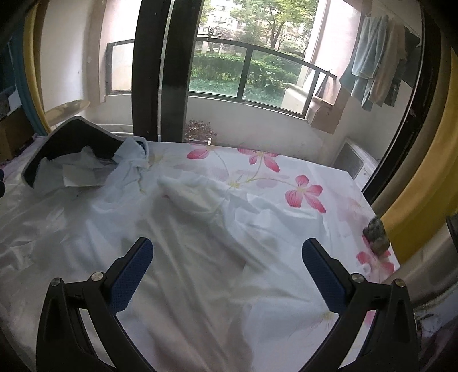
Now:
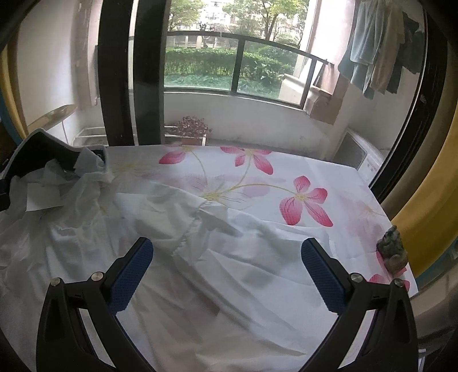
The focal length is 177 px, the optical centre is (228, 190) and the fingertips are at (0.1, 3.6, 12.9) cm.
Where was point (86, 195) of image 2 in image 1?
[128, 177]
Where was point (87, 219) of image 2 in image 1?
[128, 197]
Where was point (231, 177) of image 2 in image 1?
[247, 172]
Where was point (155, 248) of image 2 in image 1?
[194, 219]
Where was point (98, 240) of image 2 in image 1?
[142, 213]
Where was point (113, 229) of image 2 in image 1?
[155, 204]
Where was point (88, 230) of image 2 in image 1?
[131, 205]
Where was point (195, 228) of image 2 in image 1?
[226, 204]
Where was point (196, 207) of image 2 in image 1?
[225, 190]
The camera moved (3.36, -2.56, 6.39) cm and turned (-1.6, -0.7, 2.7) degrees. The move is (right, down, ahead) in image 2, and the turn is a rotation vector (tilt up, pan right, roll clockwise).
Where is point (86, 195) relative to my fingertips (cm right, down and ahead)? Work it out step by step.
Same point in image 1: (128, 177)
Lens distortion: too large to triangulate
Depth ≈ 17.0 cm
Right of the camera ≈ -17.9 cm
Down from the camera ≈ 0.6 cm
From the fingertips = (right, down, depth) − fingertips = (-17.9, 0.6, 17.0) − (0.1, 3.6, 12.9) = (-18.0, -3.0, 4.1) cm
If I closed now, would that point be between the fingertips? no
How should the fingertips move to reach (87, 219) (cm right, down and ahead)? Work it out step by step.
Same point in image 1: (128, 197)
Lens distortion: too large to triangulate
Depth ≈ 16.0 cm
Right of the camera ≈ -17.0 cm
Down from the camera ≈ 3.5 cm
From the fingertips = (right, down, depth) − fingertips = (-17.0, 3.5, 16.0) − (0.1, 3.6, 12.9) = (-17.1, -0.1, 3.1) cm
If I closed now, would that point be between the fingertips? no
